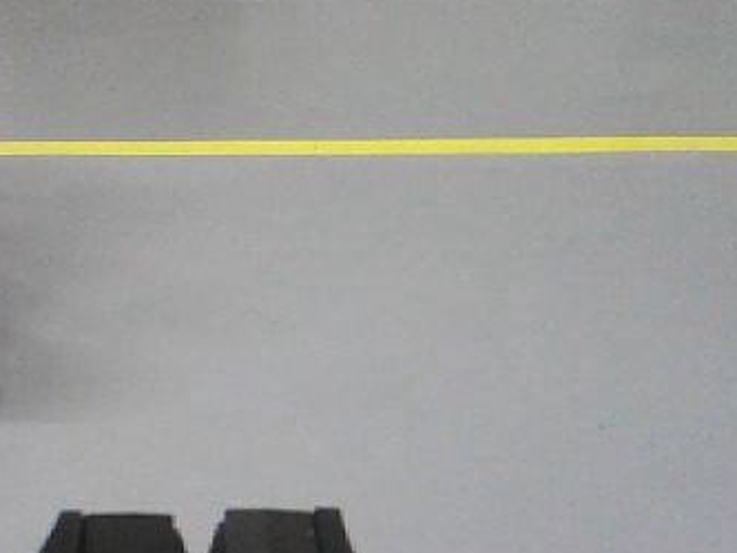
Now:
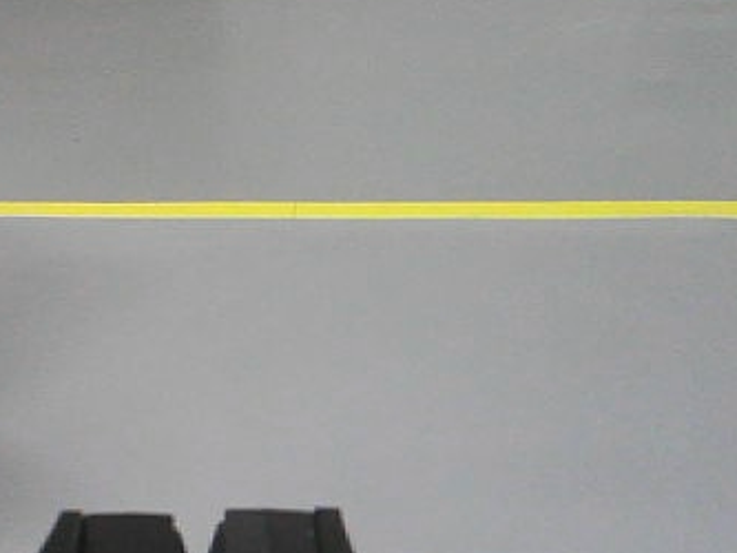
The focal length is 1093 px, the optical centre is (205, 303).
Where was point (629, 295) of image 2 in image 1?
[618, 215]
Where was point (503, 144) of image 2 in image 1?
[506, 91]
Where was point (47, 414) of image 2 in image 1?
[95, 315]
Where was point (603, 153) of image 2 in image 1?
[597, 98]
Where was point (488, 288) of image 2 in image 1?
[490, 210]
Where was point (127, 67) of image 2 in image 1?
[155, 27]
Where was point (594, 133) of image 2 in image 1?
[589, 81]
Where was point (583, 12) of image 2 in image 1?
out of view
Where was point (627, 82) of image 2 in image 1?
[621, 37]
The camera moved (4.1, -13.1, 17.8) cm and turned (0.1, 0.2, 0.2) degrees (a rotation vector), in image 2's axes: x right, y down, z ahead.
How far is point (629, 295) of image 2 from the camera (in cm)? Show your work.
Same point in image 1: (618, 215)
Lens distortion: small
Without the rotation = (618, 215) rotated by (-0.1, -0.2, -0.2) degrees = (613, 216)
Parallax in y = 216 − 295 = -79 px
Pixels from centre = 216 − 303 = -87 px
Depth = (focal length × move down − pixels from centre × move ahead) ÷ parallax = (1093 × (-13.1) − (-87) × 17.8) ÷ (-79) = (-14318.3 − (-1548.6)) ÷ (-79) = -12769.7 ÷ (-79) = 161.6 cm
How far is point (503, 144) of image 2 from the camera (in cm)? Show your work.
Same point in image 1: (506, 91)
Lens distortion: small
Without the rotation = (506, 91) rotated by (-0.1, -0.2, -0.2) degrees = (501, 92)
Parallax in y = 92 − 144 = -52 px
Pixels from centre = 92 − 303 = -211 px
Depth = (focal length × move down − pixels from centre × move ahead) ÷ parallax = (1093 × (-13.1) − (-211) × 17.8) ÷ (-52) = (-14318.3 − (-3755.8)) ÷ (-52) = -10562.5 ÷ (-52) = 203.1 cm
